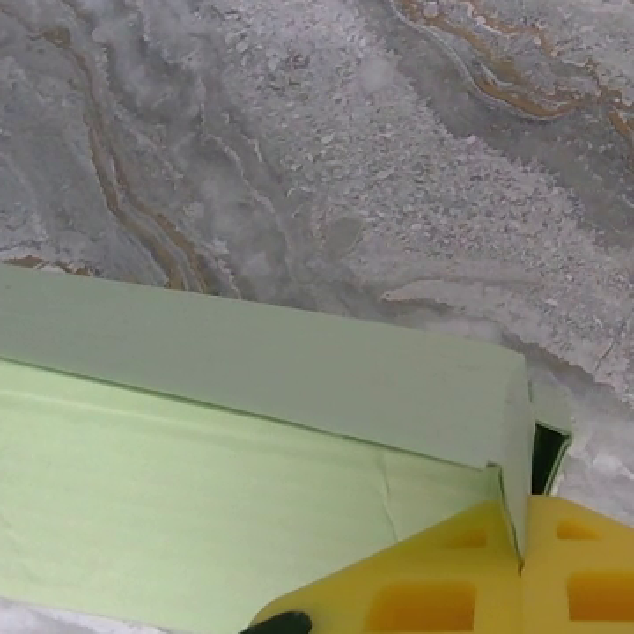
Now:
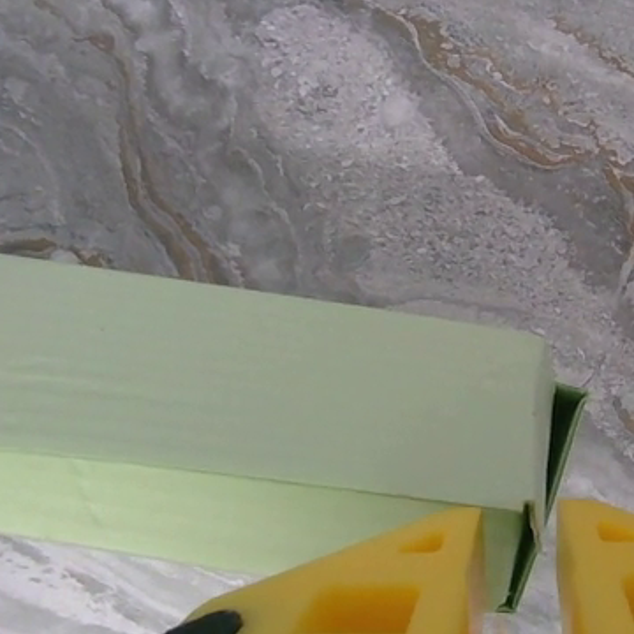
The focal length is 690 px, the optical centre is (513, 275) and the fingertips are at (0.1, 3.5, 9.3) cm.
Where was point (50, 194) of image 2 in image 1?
[29, 208]
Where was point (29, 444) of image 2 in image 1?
out of view
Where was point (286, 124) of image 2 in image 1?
[258, 103]
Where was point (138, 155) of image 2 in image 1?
[111, 156]
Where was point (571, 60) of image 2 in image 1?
out of view
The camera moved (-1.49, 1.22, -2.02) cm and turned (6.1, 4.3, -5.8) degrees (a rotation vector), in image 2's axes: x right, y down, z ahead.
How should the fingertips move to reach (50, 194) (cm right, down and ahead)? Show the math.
Same point in image 1: (29, 208)
Lens distortion: small
Corrected for the turn = (29, 208) rotated by (-6.1, -4.3, 5.8) degrees = (-42, 226)
Disparity in x = -42 - 50 = -92 px
Pixels from centre = -42 - 513 = -555 px
Depth = (focal length · move right - pixels from centre · move ahead) / disparity = (690 · (-1.49) - (-555) · (-2.02)) / (-92) = (-1028.1 - 1121.1) / (-92) = -2149.2 / (-92) = 23.4 cm
Right of the camera ≈ -15.9 cm
Down from the camera ≈ -2.8 cm
Offset = (right, down, depth) - fingertips = (-15.9, -2.8, 23.4) - (0.1, 3.5, 9.3) = (-16.0, -6.3, 14.1) cm
Is that point where the fingertips would close? no
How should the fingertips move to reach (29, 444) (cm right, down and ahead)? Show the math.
Same point in image 1: out of view, so can't triangulate
Depth by eye ≈ 9.5 cm
Right of the camera = (x - centre x) · depth / focal length = (29 - 513) · 9.5 / 690 = -6.7 cm
Down from the camera = (y - centre y) · depth / focal length = (444 - 275) · 9.5 / 690 = 2.3 cm
Offset = (right, down, depth) - fingertips = (-6.7, 2.3, 9.5) - (0.1, 3.5, 9.3) = (-6.8, -1.2, 0.2) cm
Is that point where the fingertips would close? no
